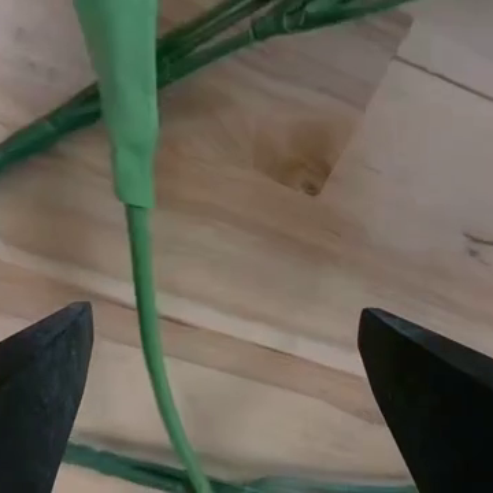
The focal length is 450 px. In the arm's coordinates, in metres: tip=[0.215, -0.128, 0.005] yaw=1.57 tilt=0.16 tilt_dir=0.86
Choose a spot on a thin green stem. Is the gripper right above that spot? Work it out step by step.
Thin green stem: at (148, 301)
Going straight down, the gripper lands at: (225, 309)
Error right in the image ≈ -0.020 m
Error up in the image ≈ 0.004 m
Image right, in the arm's axes = (cos(yaw), sin(yaw)) = (cos(1.57), sin(1.57)) = (0.001, 1.000)
Image up, in the arm's axes = (-sin(yaw), cos(yaw)) = (-1.000, 0.001)
Move = error right × image right + error up × image up = -0.020 × (0.001, 1.000) + 0.004 × (-1.000, 0.001) = (-0.004, -0.020) m
Target = tip + move = (0.215, -0.128) + (-0.004, -0.020) = (0.211, -0.148) m
Length of the move = √((-0.004)² + (-0.020)²) = 0.02040 m
Lined up (within 0.02 m)? 0.02040 ≥ 0.02, so no
